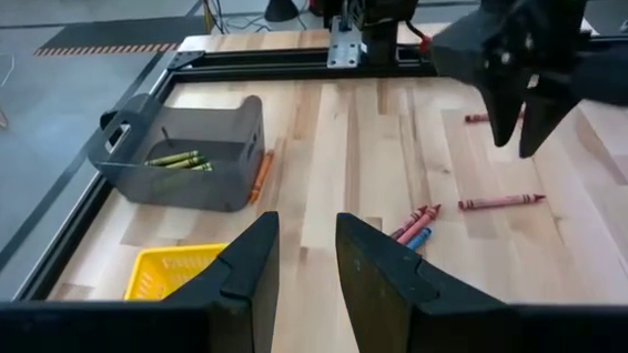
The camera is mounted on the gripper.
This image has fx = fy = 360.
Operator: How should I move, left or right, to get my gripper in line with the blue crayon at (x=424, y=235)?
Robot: right
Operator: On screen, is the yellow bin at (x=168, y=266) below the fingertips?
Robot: yes
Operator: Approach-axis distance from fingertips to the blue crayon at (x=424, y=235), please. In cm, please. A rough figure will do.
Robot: about 23 centimetres
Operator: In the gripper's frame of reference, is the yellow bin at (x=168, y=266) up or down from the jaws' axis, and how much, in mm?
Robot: down 162 millimetres
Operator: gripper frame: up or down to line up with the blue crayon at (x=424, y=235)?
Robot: down
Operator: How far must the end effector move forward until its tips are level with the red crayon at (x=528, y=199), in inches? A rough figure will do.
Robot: about 10 inches
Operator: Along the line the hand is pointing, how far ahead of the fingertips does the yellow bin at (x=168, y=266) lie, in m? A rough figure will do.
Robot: about 0.20 metres
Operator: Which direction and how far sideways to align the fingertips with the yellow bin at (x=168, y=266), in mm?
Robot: left 119 millimetres
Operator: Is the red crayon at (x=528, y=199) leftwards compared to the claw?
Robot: no
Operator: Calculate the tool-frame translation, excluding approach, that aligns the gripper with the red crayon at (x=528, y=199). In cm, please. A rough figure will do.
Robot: right 27 centimetres, down 11 centimetres
